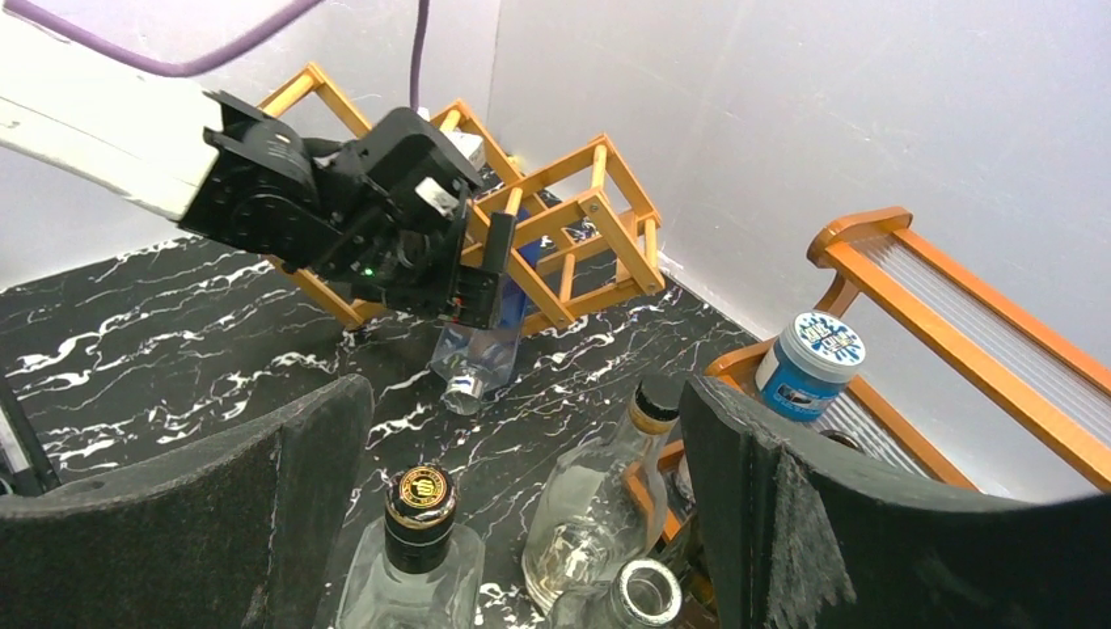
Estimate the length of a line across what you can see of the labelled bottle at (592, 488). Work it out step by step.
Actual size: about 8.6 cm
Endpoints: (550, 474), (665, 513)
Apparent size = sqrt((665 - 550)^2 + (513 - 474)^2) = 121 px
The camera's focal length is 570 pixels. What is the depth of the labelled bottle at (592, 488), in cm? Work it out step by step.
Depth = focal length * actual size / apparent size = 570 * 8.6 / 121 = 40.5 cm
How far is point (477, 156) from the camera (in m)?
0.469
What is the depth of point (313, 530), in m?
0.112
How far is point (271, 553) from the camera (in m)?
0.094
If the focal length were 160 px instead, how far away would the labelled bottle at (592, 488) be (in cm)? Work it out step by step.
Depth = focal length * actual size / apparent size = 160 * 8.6 / 121 = 11.4 cm
